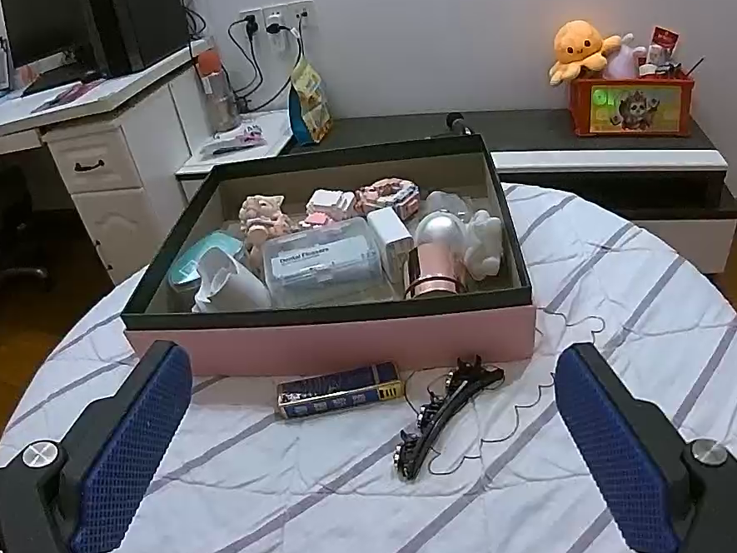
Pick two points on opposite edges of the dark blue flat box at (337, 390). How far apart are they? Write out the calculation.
Real size ≈ 8.0 cm
Endpoints: (275, 404), (400, 377)
Apparent size = √((400 - 275)² + (404 - 377)²) = 128 px
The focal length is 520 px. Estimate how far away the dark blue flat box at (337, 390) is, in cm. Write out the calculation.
Distance from the camera = focal length · real size / apparent size = 520 · 8.0 / 128 = 32.5 cm
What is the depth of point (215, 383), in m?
0.339
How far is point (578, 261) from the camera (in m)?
0.382
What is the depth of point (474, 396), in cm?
29.9
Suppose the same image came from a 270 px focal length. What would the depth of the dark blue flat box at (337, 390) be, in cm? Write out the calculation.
Distance from the camera = focal length · real size / apparent size = 270 · 8.0 / 128 = 16.9 cm
